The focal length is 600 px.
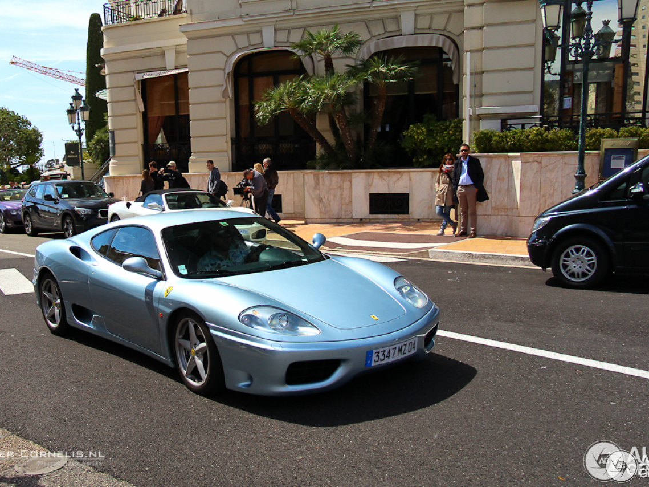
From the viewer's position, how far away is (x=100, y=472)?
3.32m

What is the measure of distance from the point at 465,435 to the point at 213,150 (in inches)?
757

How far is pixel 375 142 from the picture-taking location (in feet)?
61.3

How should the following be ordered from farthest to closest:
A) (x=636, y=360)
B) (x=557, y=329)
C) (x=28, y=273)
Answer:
(x=28, y=273) → (x=557, y=329) → (x=636, y=360)

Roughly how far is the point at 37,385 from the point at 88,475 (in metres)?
1.72

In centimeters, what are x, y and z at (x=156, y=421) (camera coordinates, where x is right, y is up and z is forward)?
(-109, -116, 394)

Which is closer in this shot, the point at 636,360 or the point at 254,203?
the point at 636,360

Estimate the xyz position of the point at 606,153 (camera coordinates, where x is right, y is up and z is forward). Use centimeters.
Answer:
(570, 182, 1220)

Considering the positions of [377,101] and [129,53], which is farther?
[129,53]

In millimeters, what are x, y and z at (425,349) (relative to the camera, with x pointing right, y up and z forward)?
(743, -782, 4446)

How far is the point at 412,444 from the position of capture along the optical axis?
350 centimetres

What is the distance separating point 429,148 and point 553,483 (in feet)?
48.8

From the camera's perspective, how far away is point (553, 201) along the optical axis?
12.7 meters

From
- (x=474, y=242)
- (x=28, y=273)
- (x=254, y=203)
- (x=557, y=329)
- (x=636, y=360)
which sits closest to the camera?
(x=636, y=360)

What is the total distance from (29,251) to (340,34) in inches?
425

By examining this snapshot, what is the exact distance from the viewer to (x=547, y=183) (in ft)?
41.9

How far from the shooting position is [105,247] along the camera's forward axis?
553 centimetres

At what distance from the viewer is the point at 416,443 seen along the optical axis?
3502 millimetres

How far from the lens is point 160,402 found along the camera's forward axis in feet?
14.0

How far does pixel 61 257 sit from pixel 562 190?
1028 cm

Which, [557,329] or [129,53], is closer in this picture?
[557,329]

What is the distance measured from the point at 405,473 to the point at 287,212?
1632 centimetres

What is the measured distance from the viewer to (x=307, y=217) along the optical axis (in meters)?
17.5
